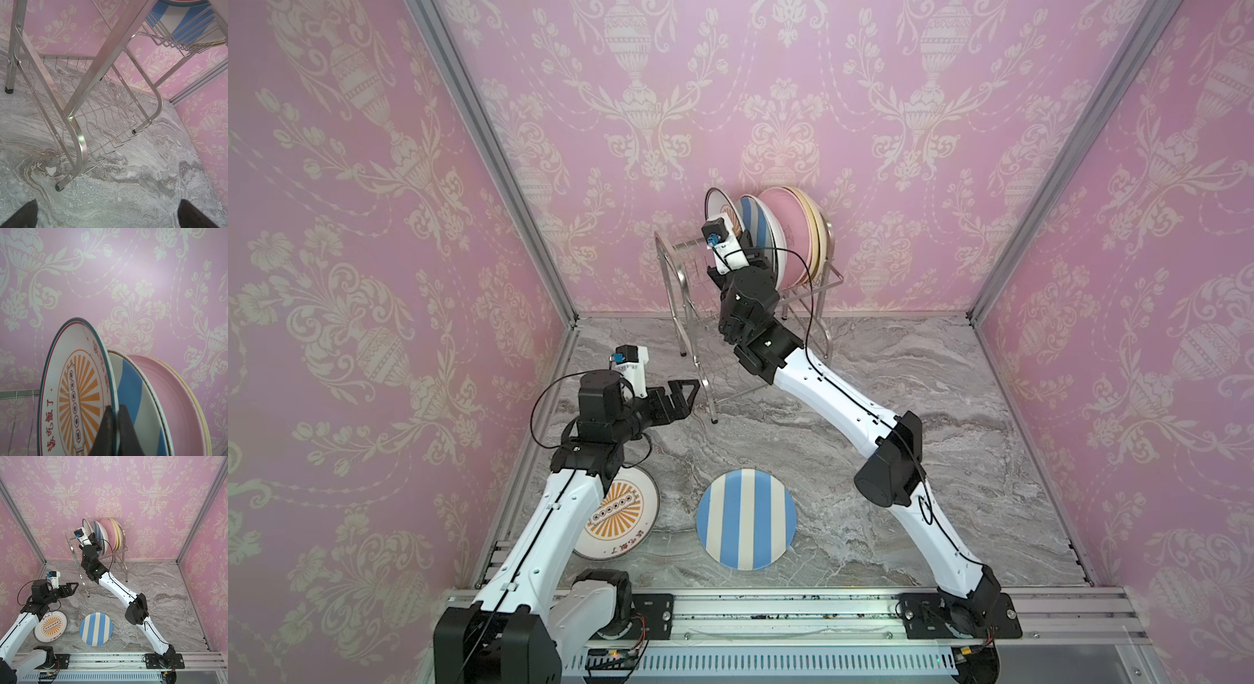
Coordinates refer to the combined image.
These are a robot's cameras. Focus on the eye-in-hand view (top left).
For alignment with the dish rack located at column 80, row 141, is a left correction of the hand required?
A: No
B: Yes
B
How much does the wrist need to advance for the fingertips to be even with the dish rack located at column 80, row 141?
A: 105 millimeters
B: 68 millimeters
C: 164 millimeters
A
